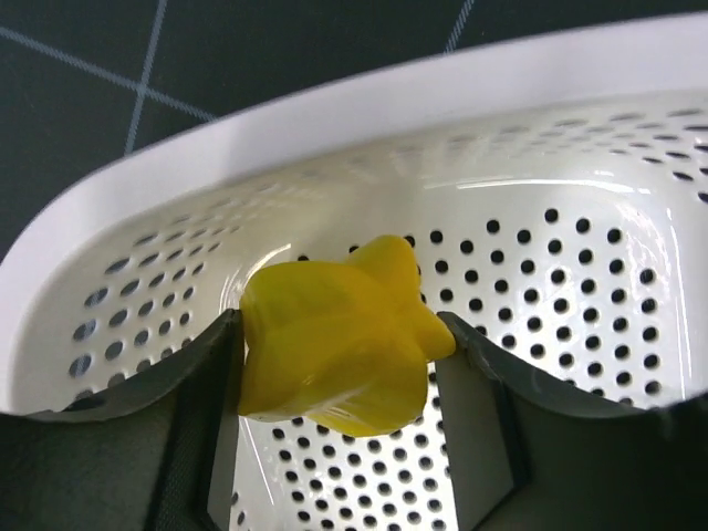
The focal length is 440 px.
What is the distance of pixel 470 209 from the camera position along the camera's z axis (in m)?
0.159

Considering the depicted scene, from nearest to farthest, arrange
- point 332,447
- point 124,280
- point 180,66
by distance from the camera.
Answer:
point 124,280
point 180,66
point 332,447

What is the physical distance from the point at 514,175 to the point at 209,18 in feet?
0.404

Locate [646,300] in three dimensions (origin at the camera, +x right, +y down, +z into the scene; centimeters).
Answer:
(11.1, 1.2, 16.3)

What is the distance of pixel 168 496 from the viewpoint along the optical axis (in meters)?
0.064

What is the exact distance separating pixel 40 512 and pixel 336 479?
0.179m

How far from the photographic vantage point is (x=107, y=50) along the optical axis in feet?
0.535

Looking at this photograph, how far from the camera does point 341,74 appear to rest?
6.17 inches

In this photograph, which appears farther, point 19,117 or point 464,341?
point 19,117

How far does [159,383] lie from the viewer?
84 mm

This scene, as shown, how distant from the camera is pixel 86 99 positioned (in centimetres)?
16.9

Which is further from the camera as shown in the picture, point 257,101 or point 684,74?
point 257,101

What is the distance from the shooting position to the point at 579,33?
72 millimetres

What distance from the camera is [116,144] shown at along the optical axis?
0.568 ft

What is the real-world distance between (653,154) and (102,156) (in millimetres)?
198

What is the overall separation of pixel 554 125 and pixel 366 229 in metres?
0.083

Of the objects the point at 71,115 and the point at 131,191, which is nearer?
the point at 131,191

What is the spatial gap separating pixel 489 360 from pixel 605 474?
0.052 meters

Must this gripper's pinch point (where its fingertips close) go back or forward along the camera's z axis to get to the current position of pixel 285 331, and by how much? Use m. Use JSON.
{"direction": "back", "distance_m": 0.038}

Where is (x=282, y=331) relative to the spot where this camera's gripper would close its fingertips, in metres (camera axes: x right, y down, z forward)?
(-0.015, -0.002, -0.038)

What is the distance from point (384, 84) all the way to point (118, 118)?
0.453 feet

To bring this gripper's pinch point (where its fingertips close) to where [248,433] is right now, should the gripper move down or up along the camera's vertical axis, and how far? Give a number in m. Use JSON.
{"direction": "down", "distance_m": 0.022}

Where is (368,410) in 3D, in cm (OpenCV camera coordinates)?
(0.4, 3.9, 11.7)

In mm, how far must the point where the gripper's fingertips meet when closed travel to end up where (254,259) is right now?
47

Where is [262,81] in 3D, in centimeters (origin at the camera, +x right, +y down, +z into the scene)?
(-3.4, -6.9, 16.0)

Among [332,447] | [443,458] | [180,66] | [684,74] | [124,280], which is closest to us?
[684,74]

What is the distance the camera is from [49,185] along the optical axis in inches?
7.13
